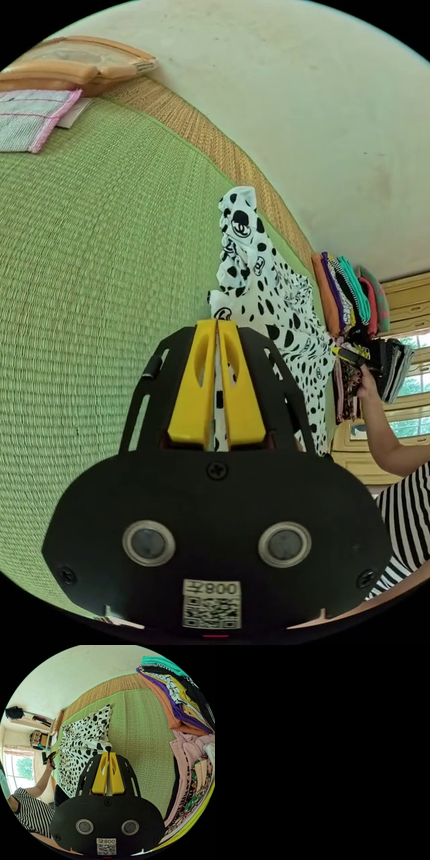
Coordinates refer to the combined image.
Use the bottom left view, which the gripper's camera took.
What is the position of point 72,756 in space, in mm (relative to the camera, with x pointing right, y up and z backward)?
(-291, -20, -472)

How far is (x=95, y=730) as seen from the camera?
370 mm

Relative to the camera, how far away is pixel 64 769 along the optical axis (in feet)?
1.88

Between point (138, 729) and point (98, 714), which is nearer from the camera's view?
point (138, 729)

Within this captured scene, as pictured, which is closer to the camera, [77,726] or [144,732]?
[144,732]

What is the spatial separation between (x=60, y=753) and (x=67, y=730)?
285 millimetres

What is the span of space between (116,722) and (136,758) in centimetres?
21.1

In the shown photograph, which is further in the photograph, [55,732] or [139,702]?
[55,732]

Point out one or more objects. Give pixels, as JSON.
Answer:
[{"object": "polka dot dress", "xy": [83, 739]}]

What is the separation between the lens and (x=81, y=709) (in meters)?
0.53

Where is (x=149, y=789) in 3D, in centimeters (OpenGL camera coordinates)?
(17.5, -14.8, -20.2)

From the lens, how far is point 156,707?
0.20 m

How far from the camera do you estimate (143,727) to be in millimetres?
239

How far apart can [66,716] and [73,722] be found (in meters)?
0.40

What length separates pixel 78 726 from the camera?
0.49m

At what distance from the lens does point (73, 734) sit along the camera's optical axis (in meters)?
0.52

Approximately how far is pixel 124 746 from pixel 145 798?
0.834 ft

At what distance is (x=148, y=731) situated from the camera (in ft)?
0.74
